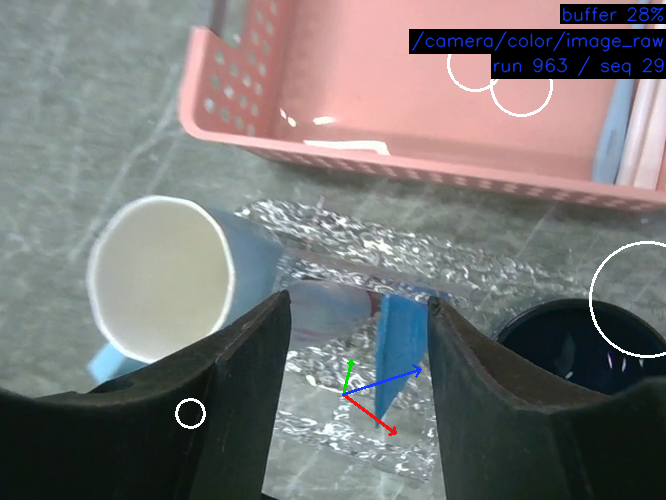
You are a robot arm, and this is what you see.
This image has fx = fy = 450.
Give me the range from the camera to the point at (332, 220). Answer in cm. About 32.4 cm.
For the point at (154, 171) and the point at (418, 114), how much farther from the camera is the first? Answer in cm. The point at (154, 171) is 6.0 cm farther back.
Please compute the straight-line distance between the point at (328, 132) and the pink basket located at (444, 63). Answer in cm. Somewhere around 9.5 cm.
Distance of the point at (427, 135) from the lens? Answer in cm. The depth is 30.6 cm.
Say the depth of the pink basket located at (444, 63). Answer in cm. 30.6 cm or so.
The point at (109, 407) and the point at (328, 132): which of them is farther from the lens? I think the point at (328, 132).
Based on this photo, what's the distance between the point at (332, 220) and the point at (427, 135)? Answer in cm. roughly 8.8 cm
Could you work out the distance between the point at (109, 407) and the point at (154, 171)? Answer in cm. I'd say 34.6 cm.
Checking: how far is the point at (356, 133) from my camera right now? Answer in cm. 32.1 cm.
